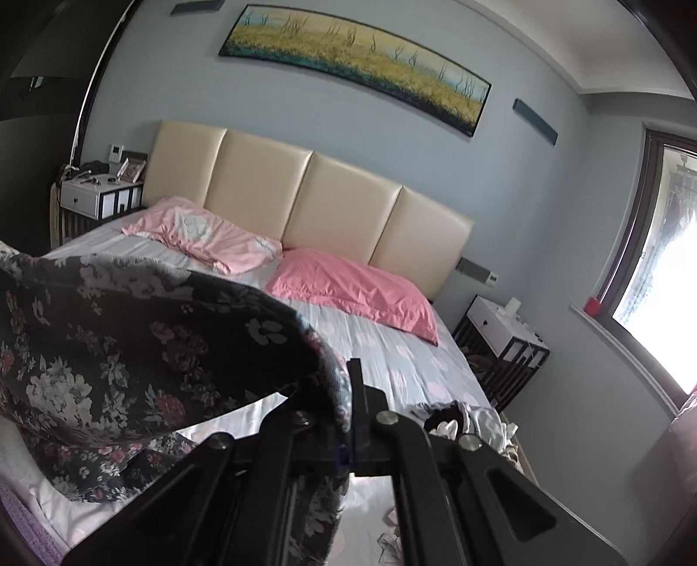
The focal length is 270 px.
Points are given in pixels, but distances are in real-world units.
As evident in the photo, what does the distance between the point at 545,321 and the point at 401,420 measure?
177.8cm

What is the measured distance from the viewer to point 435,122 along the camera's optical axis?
115.3 cm

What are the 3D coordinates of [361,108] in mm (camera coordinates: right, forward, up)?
(84, 1126, 945)

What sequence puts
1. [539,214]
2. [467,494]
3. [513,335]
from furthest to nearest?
[539,214] > [513,335] > [467,494]

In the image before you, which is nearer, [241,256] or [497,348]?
[241,256]

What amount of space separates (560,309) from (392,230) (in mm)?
1154

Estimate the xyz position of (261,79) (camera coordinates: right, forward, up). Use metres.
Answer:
(-0.442, 1.022, 1.133)

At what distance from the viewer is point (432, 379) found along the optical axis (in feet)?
2.714

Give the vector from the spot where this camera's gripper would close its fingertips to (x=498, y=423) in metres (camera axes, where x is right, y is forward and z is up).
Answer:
(0.383, 0.405, -0.290)

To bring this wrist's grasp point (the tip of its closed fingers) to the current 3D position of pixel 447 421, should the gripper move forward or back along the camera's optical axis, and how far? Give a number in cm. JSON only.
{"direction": "forward", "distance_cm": 45.8}

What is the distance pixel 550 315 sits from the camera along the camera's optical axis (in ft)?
4.285

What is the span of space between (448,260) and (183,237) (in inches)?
52.34

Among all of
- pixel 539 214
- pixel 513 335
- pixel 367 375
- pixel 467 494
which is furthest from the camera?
pixel 539 214

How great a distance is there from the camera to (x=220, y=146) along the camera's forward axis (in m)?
1.104

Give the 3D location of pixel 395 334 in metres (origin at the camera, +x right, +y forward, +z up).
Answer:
(0.196, 1.014, -0.158)

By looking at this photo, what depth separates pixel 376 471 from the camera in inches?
2.57

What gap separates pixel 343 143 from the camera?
1.202 metres

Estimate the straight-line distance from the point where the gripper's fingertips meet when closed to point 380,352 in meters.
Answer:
0.760

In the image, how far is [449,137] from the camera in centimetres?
118.5

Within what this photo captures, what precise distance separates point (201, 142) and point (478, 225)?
1600mm

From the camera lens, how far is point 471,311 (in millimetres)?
1572

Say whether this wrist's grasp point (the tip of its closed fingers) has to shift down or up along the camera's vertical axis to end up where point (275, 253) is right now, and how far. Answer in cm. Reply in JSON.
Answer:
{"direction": "up", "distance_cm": 22.8}

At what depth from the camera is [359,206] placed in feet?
4.164

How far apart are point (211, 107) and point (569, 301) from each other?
233.0cm

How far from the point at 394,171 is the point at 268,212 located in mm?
677

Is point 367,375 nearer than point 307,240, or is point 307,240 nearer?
point 367,375

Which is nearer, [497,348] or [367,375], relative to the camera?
[367,375]
